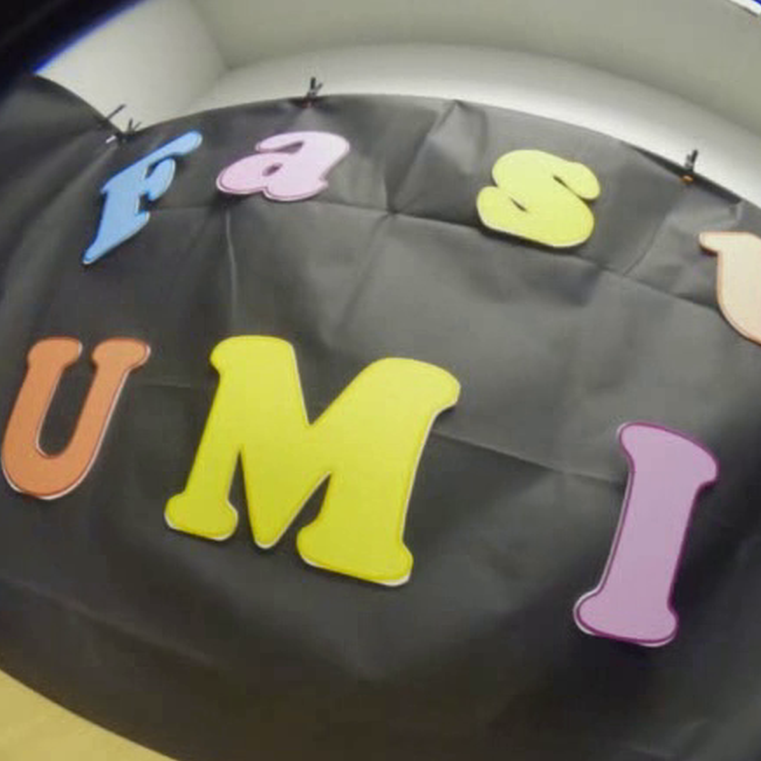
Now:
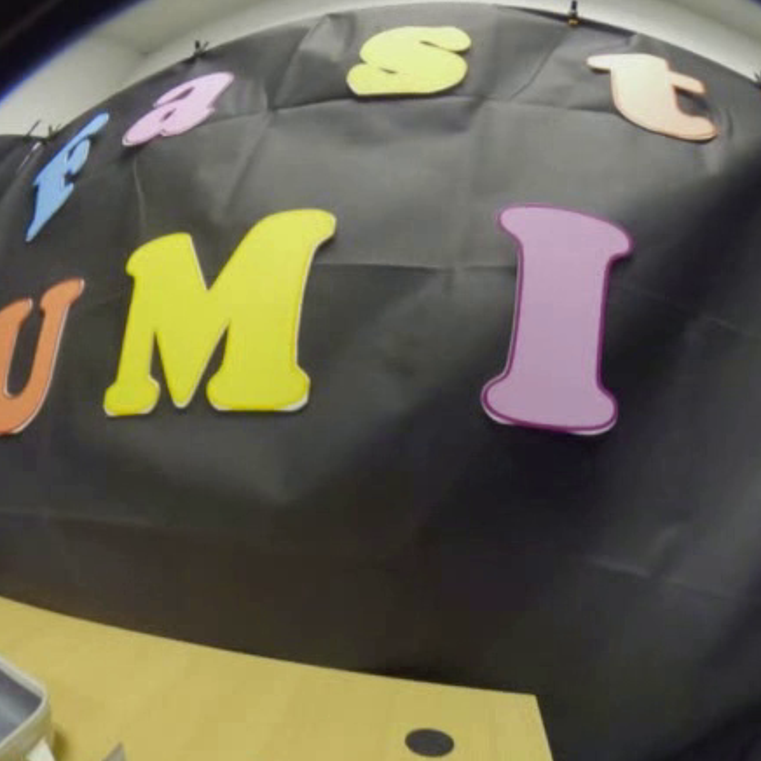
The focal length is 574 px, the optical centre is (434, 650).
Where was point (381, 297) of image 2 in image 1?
[492, 486]
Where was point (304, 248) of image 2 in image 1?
[424, 413]
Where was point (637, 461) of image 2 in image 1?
[680, 662]
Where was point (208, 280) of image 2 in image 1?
[311, 412]
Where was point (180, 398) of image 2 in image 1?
[263, 538]
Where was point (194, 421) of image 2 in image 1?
[276, 566]
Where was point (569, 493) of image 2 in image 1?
[620, 686]
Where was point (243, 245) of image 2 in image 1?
[356, 384]
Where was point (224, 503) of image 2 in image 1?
[295, 657]
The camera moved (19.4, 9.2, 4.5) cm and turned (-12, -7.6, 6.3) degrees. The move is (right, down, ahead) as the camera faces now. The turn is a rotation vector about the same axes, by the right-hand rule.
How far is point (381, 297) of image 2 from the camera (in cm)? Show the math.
Same point in image 1: (492, 486)
Lens distortion: too large to triangulate
Estimated depth ≈ 59.8 cm
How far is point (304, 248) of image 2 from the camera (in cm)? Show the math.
Same point in image 1: (424, 413)
Lens distortion: too large to triangulate
Estimated depth ≈ 56.8 cm
